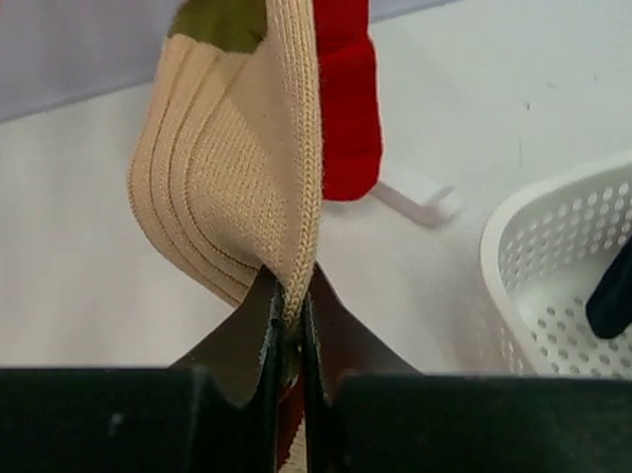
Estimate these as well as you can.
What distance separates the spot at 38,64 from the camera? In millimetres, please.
560
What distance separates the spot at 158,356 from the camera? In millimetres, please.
384
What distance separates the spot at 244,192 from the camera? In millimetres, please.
130
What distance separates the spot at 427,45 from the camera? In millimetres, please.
602
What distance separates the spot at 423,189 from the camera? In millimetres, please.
441
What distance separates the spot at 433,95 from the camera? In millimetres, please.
545
